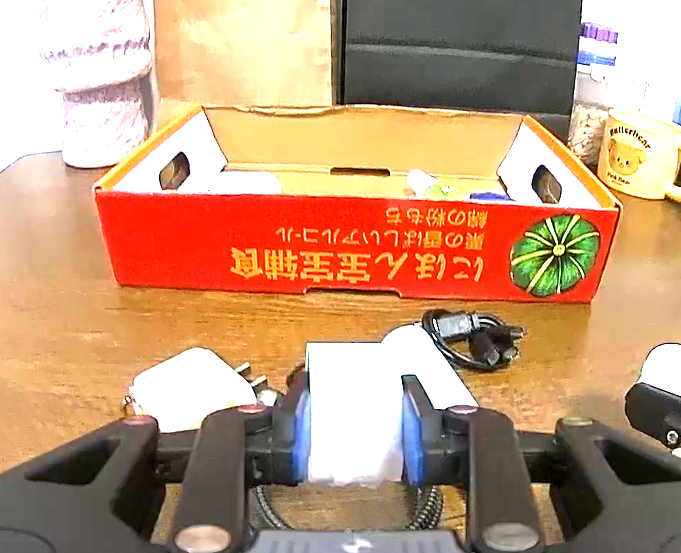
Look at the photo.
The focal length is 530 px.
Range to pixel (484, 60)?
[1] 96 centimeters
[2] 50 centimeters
2
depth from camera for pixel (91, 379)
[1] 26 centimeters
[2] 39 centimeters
1
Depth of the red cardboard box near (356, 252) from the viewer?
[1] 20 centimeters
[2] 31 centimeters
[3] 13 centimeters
2
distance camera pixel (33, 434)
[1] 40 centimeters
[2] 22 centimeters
2
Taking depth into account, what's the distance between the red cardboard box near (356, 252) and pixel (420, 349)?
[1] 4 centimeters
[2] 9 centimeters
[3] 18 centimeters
2
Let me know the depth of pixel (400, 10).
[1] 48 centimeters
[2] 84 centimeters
1
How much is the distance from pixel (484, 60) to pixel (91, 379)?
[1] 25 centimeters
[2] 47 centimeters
2
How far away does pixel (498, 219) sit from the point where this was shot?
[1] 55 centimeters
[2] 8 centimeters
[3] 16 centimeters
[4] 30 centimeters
4
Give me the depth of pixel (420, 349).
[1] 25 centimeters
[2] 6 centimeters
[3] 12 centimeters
1
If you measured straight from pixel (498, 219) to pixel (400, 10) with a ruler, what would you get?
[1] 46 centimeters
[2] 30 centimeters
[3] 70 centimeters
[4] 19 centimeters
2
